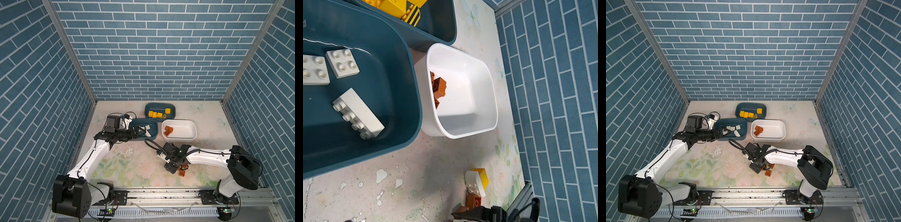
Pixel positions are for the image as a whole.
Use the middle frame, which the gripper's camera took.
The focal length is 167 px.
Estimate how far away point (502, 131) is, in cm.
62.7
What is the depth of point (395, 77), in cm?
27.1
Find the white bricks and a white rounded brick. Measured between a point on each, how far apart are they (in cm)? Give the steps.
White bricks: at (358, 113), depth ≈ 21.5 cm
White rounded brick: at (473, 183), depth ≈ 40.1 cm
Difference across the image ≈ 23.7 cm
Depth difference = 40.1 - 21.5 = 18.6 cm
Straight-line distance = √(difference across the image² + depth difference²) = √(23.7² + 18.6²) = 30.1 cm
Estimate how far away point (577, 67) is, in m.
0.603
